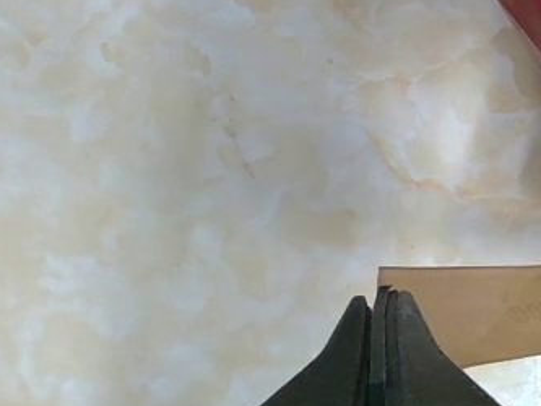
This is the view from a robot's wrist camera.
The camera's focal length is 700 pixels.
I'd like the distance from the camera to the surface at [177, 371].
In camera coordinates, the surface at [177, 371] has a depth of 26.5 cm.
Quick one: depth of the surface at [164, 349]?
The depth of the surface at [164, 349] is 26.4 cm.
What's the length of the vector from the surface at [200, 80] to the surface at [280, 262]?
The real-world distance between the surface at [200, 80] and the surface at [280, 262] is approximately 6.9 cm.
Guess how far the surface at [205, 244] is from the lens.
The surface at [205, 244] sits 25.6 cm from the camera.
